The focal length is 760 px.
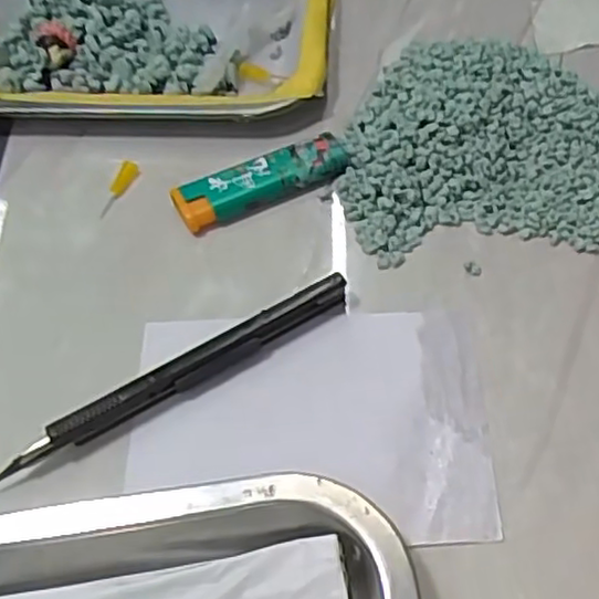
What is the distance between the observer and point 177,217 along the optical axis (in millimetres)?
352

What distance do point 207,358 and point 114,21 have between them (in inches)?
9.00

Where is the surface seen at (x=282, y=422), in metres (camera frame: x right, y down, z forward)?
(-0.006, 0.047, 0.290)

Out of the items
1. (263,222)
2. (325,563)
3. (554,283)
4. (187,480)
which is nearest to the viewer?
(325,563)

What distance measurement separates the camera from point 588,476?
264mm

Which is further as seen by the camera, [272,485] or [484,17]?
[484,17]

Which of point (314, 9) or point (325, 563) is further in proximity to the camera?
point (314, 9)

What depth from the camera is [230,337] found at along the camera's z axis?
29.6 cm

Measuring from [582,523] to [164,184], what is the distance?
0.238 m

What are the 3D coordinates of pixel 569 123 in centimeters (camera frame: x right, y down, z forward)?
(13.2, -8.6, 36.3)

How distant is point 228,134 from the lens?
382 millimetres

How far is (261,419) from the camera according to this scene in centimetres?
29.2

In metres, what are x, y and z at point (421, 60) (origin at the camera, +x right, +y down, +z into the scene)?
(0.063, -0.122, 0.391)

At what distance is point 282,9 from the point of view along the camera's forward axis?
0.426 meters

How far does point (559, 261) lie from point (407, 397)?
0.314ft

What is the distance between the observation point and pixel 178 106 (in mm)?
377

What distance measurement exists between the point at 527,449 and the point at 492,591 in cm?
5.5

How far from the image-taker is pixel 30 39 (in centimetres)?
42.1

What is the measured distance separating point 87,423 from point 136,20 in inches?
9.63

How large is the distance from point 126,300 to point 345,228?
0.324 feet

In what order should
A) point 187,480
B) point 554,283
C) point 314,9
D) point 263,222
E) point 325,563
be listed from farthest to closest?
point 314,9 → point 263,222 → point 554,283 → point 187,480 → point 325,563

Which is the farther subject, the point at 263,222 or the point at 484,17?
the point at 484,17

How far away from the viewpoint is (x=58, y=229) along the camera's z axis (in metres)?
0.356
